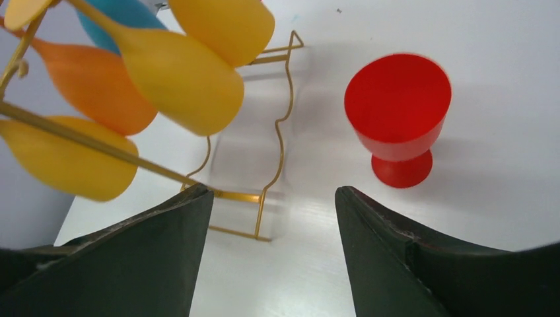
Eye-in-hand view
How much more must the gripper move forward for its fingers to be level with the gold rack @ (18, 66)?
5.8 cm along the approach axis.

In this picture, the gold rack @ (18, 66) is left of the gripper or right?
Left, that's it.

